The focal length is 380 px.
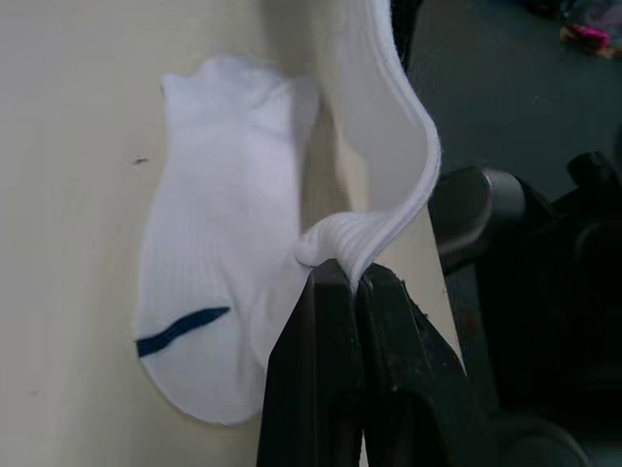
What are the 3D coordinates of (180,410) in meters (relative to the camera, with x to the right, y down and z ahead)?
(-0.050, 0.071, 0.151)

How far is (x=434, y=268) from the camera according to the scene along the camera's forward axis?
19.7 centimetres

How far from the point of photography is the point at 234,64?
26.2 centimetres

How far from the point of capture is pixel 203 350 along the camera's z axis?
16.2 centimetres

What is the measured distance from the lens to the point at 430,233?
0.676ft

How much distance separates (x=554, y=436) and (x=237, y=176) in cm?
27.9

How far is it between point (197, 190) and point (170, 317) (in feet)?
0.229

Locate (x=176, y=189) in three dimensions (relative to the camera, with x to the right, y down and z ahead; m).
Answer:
(-0.069, -0.022, 0.203)

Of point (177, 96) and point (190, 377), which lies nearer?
point (190, 377)

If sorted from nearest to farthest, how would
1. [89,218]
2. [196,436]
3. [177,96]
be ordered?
1. [196,436]
2. [89,218]
3. [177,96]

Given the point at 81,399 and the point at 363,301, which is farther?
the point at 81,399

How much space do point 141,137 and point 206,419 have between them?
6.13 inches

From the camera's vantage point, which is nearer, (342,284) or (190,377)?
(342,284)

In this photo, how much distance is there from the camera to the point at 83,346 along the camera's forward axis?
0.524ft

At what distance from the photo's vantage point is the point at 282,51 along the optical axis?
0.276 m

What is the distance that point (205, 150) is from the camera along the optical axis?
21.9cm

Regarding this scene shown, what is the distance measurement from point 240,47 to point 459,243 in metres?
0.266

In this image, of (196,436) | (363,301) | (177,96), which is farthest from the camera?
(177,96)

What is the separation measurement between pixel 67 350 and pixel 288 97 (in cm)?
18.5

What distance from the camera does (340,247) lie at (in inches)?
3.49

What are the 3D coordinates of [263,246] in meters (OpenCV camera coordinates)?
(-0.022, 0.008, 0.191)

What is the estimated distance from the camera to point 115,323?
166 mm

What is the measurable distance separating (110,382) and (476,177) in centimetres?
35.0
